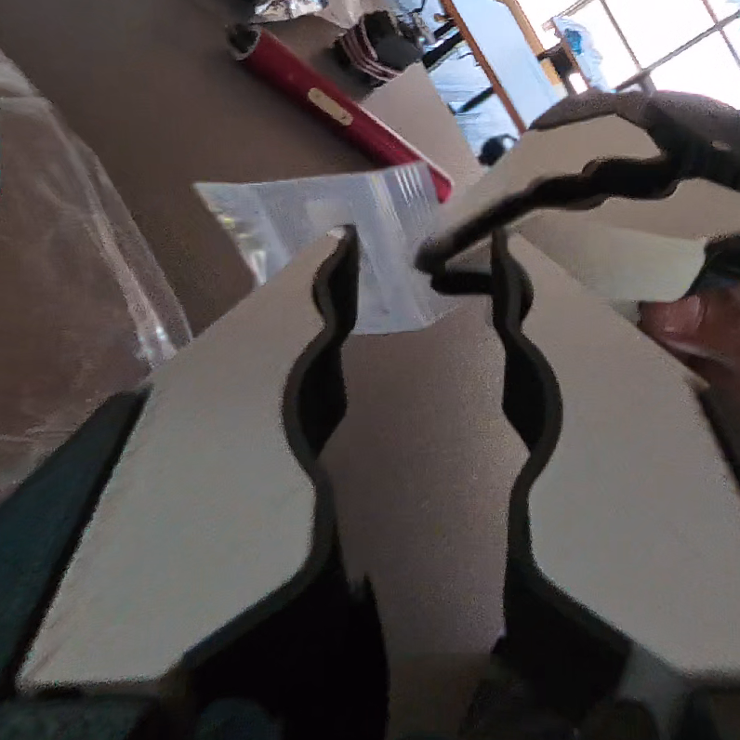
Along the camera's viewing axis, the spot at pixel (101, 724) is 0.064 metres out.
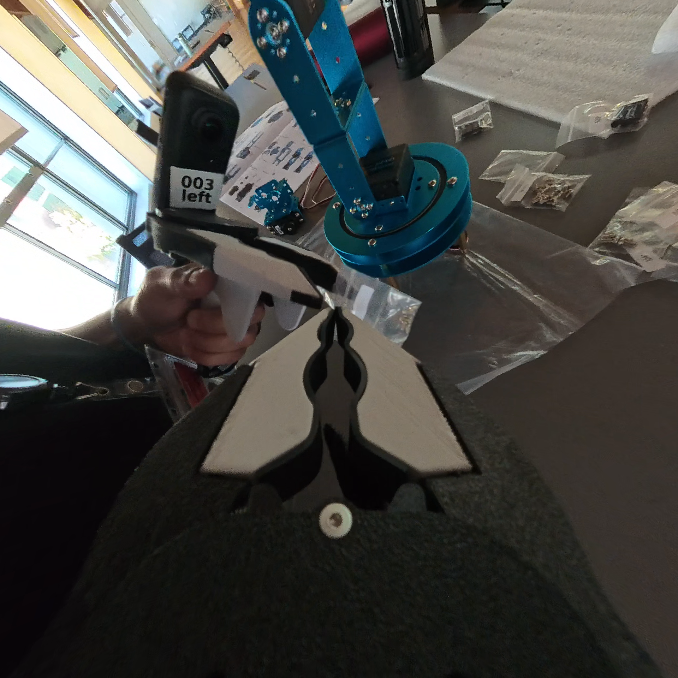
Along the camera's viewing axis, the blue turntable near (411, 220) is 0.209 metres out.
